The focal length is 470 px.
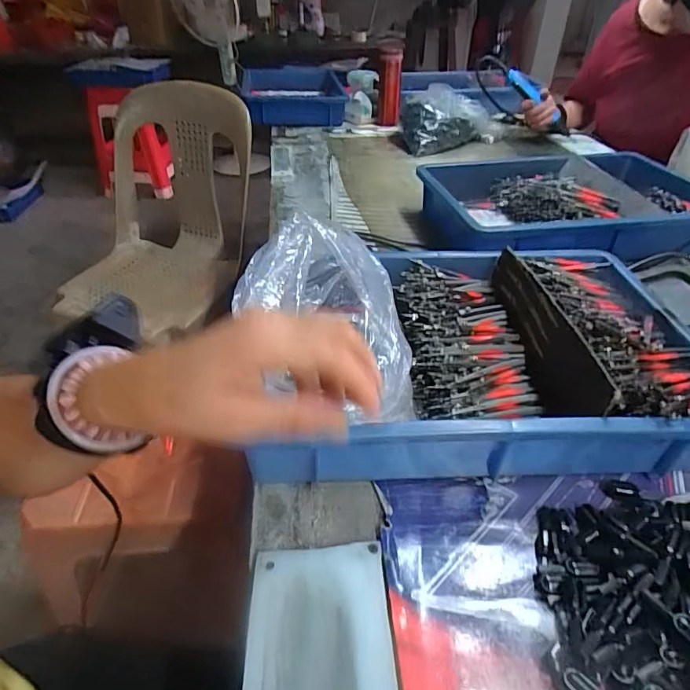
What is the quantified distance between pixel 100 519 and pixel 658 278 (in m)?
0.80

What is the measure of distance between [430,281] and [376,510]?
26.9 centimetres

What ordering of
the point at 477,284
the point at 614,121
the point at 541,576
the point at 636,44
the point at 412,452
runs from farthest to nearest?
the point at 614,121
the point at 636,44
the point at 477,284
the point at 412,452
the point at 541,576

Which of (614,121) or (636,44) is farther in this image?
(614,121)

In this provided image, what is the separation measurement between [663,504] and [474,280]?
28.8cm

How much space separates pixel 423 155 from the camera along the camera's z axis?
1.13 m

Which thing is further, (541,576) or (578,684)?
(541,576)

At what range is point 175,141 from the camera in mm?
1217

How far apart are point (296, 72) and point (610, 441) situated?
5.574ft

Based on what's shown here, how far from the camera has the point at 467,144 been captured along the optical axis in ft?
3.88

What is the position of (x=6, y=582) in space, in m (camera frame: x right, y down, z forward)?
(-0.739, 0.519, 1.031)

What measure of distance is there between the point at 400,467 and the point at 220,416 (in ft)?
0.70

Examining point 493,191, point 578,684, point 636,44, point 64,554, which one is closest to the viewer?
point 578,684

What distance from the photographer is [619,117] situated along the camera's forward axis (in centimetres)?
113.5

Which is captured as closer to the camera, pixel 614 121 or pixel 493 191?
pixel 493 191

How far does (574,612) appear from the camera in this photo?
31.5 cm

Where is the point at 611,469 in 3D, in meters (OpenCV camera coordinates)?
(0.231, 0.108, 0.410)

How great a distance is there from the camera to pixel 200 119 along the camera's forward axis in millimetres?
1102

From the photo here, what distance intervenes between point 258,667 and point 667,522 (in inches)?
12.54

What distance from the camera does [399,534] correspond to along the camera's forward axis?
0.37 m

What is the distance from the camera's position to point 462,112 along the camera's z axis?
112.2cm

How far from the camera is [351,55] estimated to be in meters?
2.55

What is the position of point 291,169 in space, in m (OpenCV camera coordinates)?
(-0.114, -0.373, 1.004)
